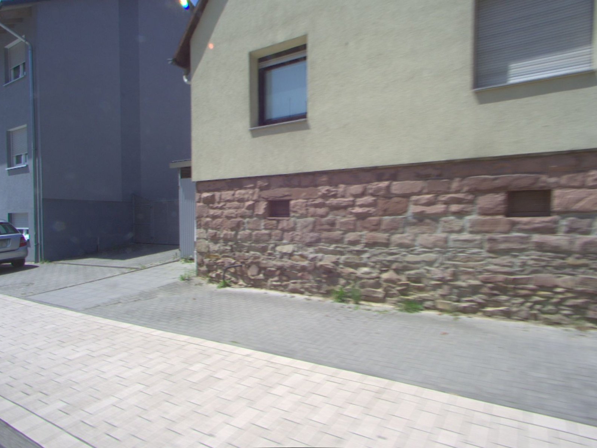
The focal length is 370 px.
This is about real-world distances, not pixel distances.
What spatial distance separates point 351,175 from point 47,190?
10.4 meters

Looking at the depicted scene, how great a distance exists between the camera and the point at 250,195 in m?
6.92

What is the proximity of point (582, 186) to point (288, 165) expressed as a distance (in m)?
4.10

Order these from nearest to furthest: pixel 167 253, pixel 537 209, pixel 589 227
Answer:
1. pixel 589 227
2. pixel 537 209
3. pixel 167 253

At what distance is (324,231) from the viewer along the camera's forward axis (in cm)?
615

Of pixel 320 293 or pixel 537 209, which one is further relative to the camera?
pixel 320 293

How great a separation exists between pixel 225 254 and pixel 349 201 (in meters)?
2.90

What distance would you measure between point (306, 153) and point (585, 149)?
3753 millimetres

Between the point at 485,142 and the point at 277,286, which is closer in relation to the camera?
the point at 485,142

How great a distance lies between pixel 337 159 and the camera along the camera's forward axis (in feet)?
19.4

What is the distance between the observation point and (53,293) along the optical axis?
22.4 ft

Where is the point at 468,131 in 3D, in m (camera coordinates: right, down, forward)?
(2.25, -1.18, 4.90)

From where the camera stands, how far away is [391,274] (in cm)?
554

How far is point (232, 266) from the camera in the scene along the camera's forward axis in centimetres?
726

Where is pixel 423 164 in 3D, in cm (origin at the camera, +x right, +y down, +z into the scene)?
(178, -82, 525)

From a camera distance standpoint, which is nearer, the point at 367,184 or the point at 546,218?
the point at 546,218

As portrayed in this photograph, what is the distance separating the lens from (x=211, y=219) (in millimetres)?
7472

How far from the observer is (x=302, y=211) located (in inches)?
249

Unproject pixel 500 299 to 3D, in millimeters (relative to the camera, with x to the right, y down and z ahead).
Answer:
(2633, 943, 4784)

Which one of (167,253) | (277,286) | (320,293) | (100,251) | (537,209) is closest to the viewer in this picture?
(537,209)

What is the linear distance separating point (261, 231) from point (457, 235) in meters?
3.38

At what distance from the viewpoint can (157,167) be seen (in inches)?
588

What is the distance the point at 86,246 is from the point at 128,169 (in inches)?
125
